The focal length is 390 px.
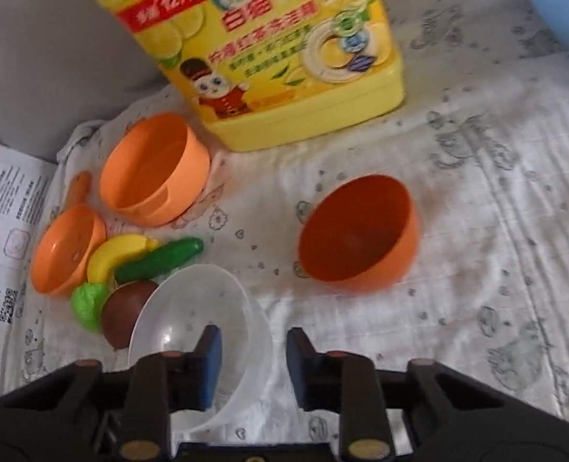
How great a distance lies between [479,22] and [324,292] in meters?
0.24

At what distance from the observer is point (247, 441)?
195 millimetres

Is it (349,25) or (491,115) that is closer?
(349,25)

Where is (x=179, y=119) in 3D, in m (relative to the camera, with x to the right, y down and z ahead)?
(-0.082, -0.089, 0.295)

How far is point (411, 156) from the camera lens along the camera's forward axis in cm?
23.3

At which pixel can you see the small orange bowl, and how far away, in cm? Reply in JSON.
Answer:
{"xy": [360, 233], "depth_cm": 21.0}

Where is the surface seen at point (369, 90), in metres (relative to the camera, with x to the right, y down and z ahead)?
(0.056, -0.092, 0.240)

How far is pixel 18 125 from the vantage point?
442 mm

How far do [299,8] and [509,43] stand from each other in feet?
0.57

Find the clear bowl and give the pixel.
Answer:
(199,315)

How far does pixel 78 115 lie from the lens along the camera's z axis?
43.5 centimetres

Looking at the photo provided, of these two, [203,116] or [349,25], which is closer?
[349,25]

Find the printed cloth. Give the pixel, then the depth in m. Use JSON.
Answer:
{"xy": [502, 230], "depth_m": 0.193}

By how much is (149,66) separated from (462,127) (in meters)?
0.33

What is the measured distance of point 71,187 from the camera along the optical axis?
0.36 m

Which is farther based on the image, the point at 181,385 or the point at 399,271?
the point at 399,271

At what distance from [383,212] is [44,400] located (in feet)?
0.58

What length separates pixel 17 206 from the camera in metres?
0.44

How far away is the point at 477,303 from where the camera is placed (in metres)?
0.18

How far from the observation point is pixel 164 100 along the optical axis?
36.8 centimetres
